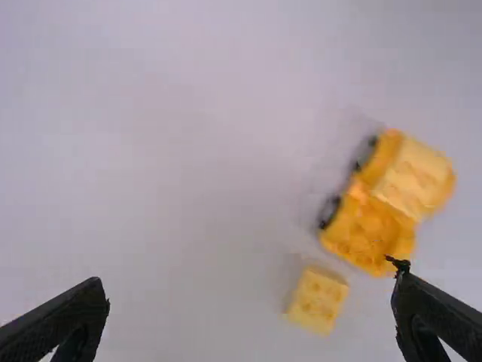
0.05 m wide hole, the small loose brick at <318, 301> pass or not
yep
Which one is less deep in the scene, the small loose brick at <318, 301> or the paler yellow block at <414, 179>?
the paler yellow block
Work out how far the orange-yellow car at <369, 229> is from the camera's viewpoint. (Unit: metres)
approximately 0.198 m
